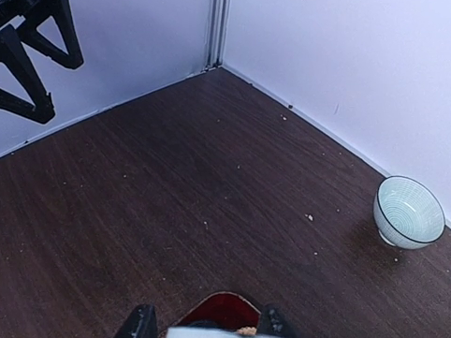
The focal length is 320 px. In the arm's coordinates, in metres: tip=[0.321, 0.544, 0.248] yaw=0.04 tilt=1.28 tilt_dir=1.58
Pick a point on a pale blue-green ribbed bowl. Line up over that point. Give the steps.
Pale blue-green ribbed bowl: at (407, 212)
Where the gripper would land: below the picture
Offset right in the picture ≈ 0.308 m
Offset up in the picture ≈ 0.194 m
Picture right, in the arm's axes = (cos(yaw), sin(yaw)) = (cos(0.04), sin(0.04)) = (0.999, 0.040)
Picture up, in the arm's axes = (-sin(yaw), cos(yaw)) = (-0.040, 0.999)
Move = offset right * picture right + offset up * picture up = 0.308 * (0.999, 0.040) + 0.194 * (-0.040, 0.999) = (0.300, 0.206) m
New position = tip + move = (0.321, 0.544) + (0.300, 0.206) = (0.621, 0.750) m
Length of the move = sqrt(0.300^2 + 0.206^2) = 0.364 m
Already lined up (within 0.02 m)? 0.364 >= 0.02, so no
